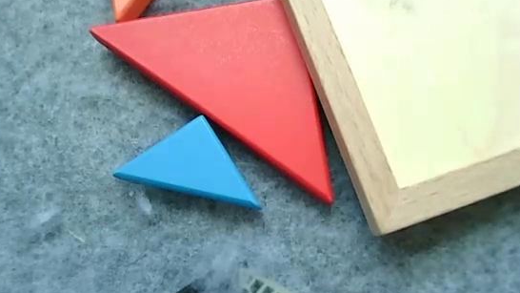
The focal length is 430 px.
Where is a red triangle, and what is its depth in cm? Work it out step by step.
Pixel: (231, 59)
Edge pixels: (210, 117), (284, 12)
Apparent span = √((284 - 210)² + (117 - 12)²) = 128 px
Actual span ≈ 4.0 cm
Distance from the camera = focal length · actual span / apparent span = 430 · 4.0 / 128 = 13.4 cm
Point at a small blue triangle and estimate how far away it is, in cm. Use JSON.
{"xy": [190, 163], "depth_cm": 13.2}
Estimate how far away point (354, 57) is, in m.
0.136
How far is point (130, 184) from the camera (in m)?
0.143
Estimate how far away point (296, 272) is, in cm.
13.4
